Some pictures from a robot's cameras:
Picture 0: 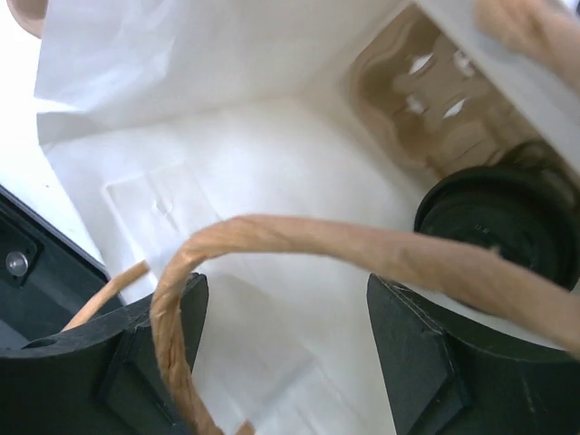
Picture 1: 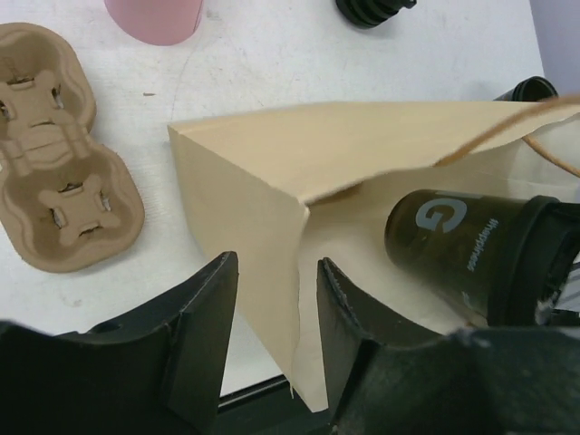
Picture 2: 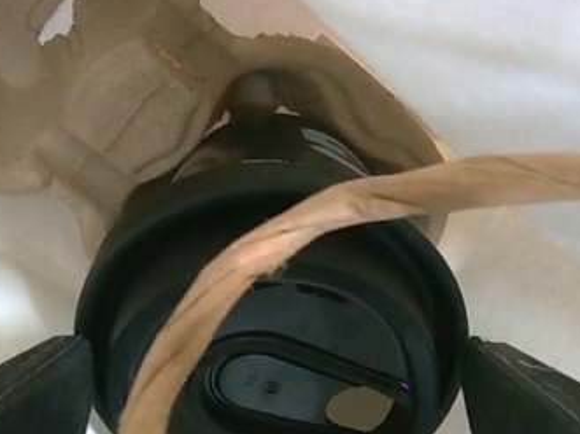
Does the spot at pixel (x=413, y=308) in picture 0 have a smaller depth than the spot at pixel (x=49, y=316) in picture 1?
yep

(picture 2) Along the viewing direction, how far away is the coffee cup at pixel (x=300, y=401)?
14.5 cm

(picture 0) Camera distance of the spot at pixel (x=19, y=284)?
43.0 cm

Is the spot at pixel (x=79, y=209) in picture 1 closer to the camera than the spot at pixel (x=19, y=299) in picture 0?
yep

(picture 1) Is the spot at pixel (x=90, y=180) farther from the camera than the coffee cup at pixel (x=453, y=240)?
yep

